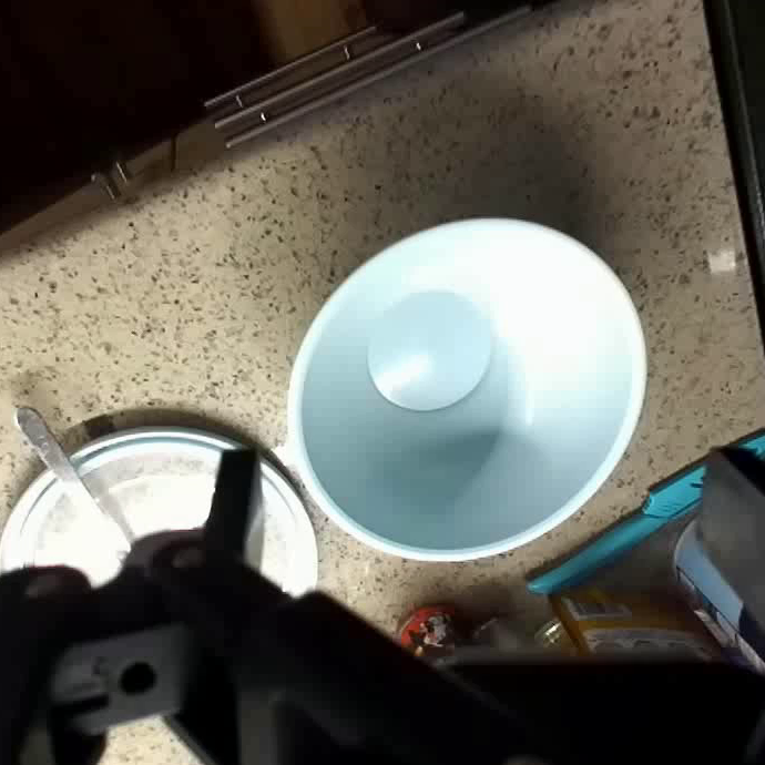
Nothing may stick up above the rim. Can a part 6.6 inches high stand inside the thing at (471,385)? no
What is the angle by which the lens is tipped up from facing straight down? 26°
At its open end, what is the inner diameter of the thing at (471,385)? 6.6 inches
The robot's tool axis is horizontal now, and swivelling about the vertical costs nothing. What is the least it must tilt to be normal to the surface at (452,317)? 89°
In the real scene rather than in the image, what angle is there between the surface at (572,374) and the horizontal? 73°
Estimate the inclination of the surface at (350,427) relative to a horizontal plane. 56°
